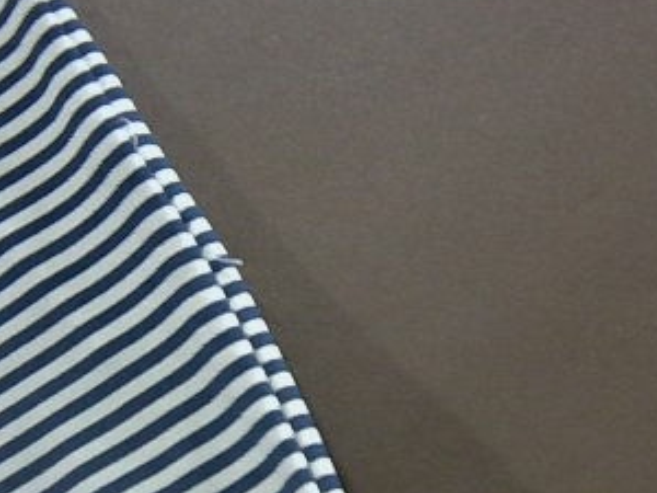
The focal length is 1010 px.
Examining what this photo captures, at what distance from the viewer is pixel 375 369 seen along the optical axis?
20.3cm

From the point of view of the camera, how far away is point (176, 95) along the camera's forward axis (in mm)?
224

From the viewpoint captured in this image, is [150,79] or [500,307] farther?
[150,79]

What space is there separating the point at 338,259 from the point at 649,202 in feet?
0.209

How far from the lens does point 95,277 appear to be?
0.210 metres

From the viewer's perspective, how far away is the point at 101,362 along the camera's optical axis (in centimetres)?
20.7

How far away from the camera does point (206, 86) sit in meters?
0.223

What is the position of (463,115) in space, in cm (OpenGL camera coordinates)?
(2.8, 2.7, -21.1)

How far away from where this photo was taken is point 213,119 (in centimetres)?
22.1

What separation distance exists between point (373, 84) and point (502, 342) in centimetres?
6.1

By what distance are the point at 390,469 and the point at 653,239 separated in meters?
0.069

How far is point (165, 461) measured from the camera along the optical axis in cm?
19.8

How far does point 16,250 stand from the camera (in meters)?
0.218

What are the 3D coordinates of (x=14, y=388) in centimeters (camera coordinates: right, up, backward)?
(-6.4, -2.9, -21.1)

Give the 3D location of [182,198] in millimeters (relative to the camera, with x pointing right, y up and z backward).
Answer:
(-28, 9, -204)

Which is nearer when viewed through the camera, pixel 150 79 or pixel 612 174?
pixel 612 174

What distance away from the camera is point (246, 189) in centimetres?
21.6

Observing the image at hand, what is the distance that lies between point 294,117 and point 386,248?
3.5 centimetres

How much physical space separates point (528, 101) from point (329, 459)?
0.083 m

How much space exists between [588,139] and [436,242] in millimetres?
37
